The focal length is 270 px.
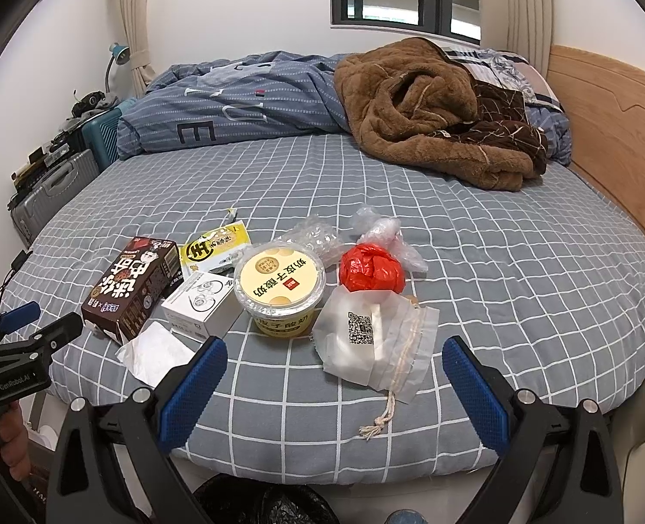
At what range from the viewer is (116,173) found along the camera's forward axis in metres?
0.76

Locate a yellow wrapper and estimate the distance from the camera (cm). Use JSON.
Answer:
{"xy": [213, 249], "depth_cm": 36.0}

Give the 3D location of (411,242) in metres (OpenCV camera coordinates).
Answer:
(0.134, -0.030, 0.387)

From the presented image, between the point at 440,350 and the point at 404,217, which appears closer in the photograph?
the point at 440,350

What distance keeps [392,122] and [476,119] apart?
0.979 feet

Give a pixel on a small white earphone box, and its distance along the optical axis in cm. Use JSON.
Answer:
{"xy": [201, 307], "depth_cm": 25.1}

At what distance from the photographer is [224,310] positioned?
10.38 inches

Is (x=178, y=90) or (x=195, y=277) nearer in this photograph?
(x=195, y=277)

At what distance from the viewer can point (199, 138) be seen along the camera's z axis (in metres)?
0.81

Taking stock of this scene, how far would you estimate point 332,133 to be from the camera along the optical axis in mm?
836

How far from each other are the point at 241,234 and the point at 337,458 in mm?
314

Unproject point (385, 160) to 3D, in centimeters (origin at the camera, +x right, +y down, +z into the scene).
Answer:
(16.0, -26.6, 64.4)

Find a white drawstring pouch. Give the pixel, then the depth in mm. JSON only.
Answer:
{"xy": [374, 344], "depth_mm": 221}

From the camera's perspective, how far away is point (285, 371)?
0.778ft

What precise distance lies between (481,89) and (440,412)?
3.210 ft

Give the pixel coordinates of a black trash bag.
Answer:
(266, 510)

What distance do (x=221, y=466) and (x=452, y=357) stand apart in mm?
243

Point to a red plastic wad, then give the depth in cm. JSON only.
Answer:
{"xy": [372, 270], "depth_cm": 28.1}

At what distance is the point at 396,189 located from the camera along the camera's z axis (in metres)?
0.52

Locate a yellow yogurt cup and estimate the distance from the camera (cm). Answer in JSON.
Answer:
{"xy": [281, 287], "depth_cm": 23.5}

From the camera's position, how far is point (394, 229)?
327 mm

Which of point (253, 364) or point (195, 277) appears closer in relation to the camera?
point (253, 364)

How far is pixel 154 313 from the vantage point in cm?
29.5
